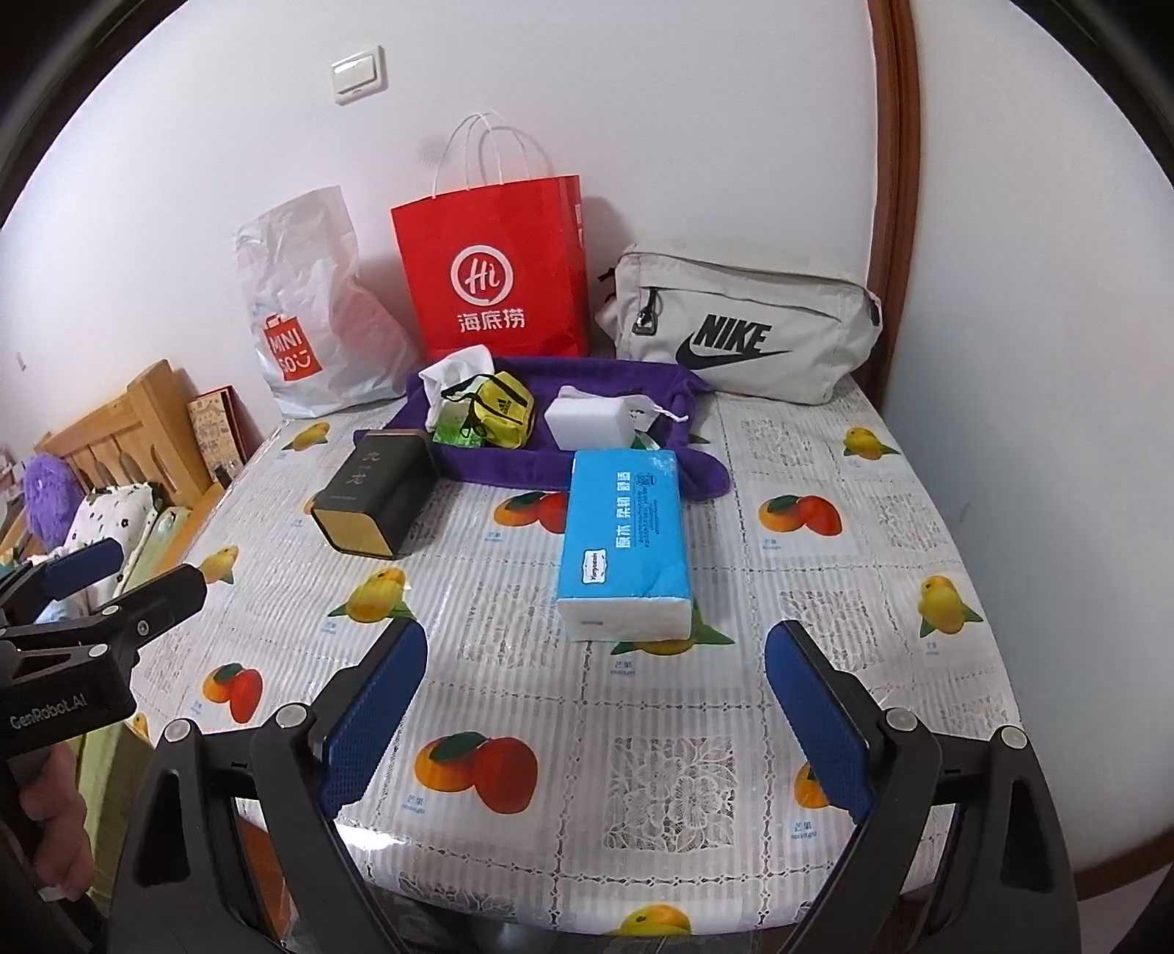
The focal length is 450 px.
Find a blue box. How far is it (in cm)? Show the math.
Location: (621, 574)
Opposite edges: (563, 544), (684, 544)
Apparent size = 684 − 563 = 121 px
True size ≈ 8.4 cm
Depth = focal length × true size / apparent size = 450 × 8.4 / 121 = 31.2 cm
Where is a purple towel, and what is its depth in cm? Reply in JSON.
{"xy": [536, 465], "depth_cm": 42.9}
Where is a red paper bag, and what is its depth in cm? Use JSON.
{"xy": [495, 263], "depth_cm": 50.4}
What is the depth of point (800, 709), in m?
0.088
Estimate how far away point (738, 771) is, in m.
0.235
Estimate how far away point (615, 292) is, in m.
0.598
